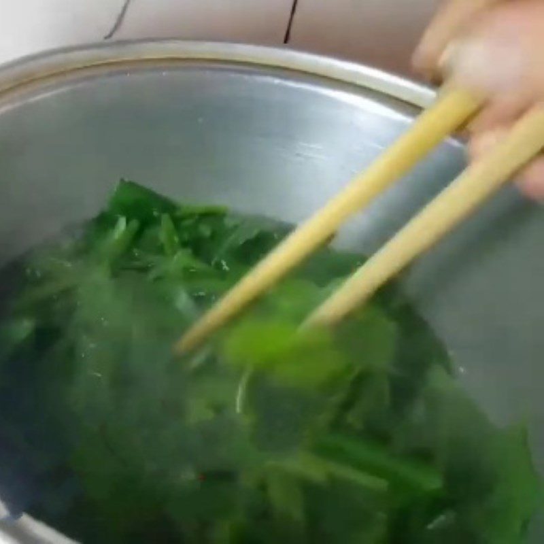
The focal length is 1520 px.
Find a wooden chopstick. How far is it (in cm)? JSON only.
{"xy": [341, 208], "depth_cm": 52.4}
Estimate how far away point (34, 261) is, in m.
0.593
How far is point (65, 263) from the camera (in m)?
0.599
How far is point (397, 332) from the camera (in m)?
0.607
